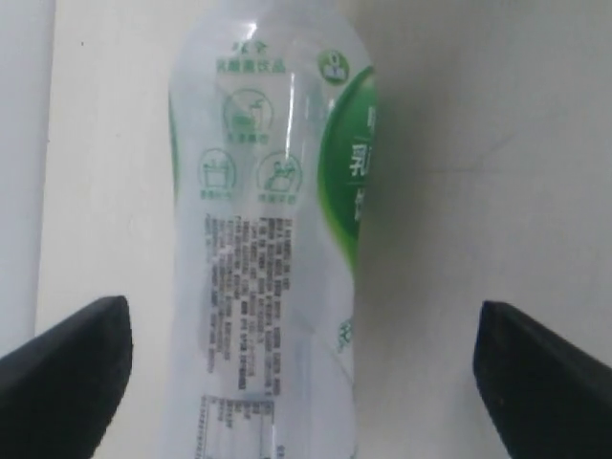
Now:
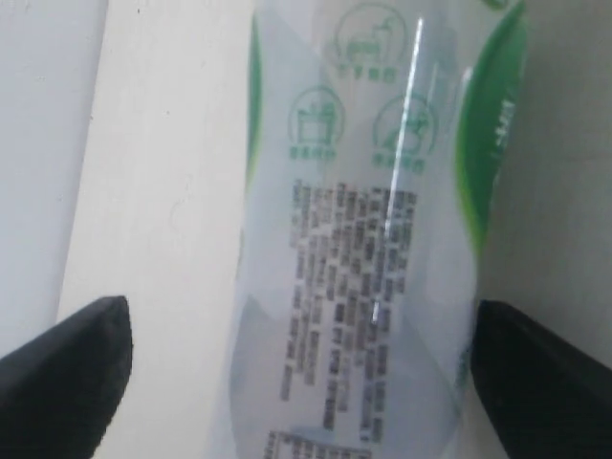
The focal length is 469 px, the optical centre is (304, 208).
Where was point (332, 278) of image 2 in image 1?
[237, 283]
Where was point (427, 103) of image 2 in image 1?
[292, 156]
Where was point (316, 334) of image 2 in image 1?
[229, 324]
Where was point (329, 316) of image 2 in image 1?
[237, 311]
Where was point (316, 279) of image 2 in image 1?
[226, 285]
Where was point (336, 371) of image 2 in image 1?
[245, 349]
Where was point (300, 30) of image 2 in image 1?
[200, 106]
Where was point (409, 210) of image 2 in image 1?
[288, 231]
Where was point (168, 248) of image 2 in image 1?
[129, 258]
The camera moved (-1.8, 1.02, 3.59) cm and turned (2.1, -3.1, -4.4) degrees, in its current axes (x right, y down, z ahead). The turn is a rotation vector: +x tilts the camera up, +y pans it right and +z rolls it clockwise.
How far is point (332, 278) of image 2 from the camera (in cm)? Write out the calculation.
In image 1: (237, 283)
Lens distortion: small
Corrected for the turn = (237, 283) rotated by (-2.1, 3.1, 4.4) degrees = (256, 296)
Shift in x = 256 - 332 = -76 px
Pixels from centre = 256 - 304 = -48 px
Depth = (focal length * move right - pixels from centre * move ahead) / shift = (469 * (-1.8) - (-48) * 3.59) / (-76) = (-844.2 - (-172.32)) / (-76) = -671.88 / (-76) = 8.8 cm
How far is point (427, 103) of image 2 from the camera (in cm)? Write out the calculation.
In image 1: (292, 156)
Lens distortion: small
Corrected for the turn = (292, 156) rotated by (-2.1, 3.1, 4.4) degrees = (321, 174)
Shift in x = 321 - 427 = -106 px
Pixels from centre = 321 - 304 = 17 px
Depth = (focal length * move right - pixels from centre * move ahead) / shift = (469 * (-1.8) - 17 * 3.59) / (-106) = (-844.2 - 61.03) / (-106) = -905.23 / (-106) = 8.5 cm
